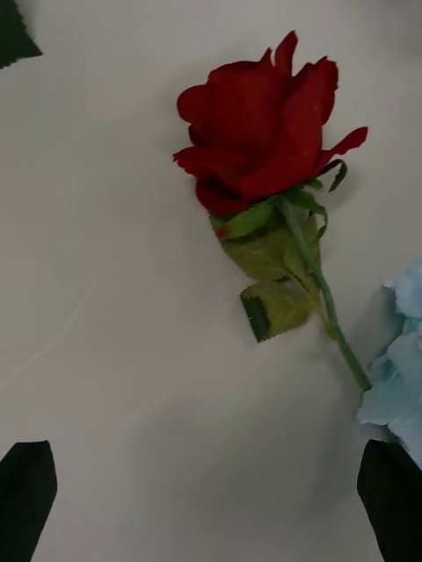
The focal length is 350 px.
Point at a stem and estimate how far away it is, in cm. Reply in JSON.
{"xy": [285, 205], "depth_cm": 18.2}
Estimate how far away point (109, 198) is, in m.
0.189
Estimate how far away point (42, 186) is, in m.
0.183
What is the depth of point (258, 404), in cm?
19.1
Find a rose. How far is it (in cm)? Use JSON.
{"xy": [245, 133], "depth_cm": 14.9}
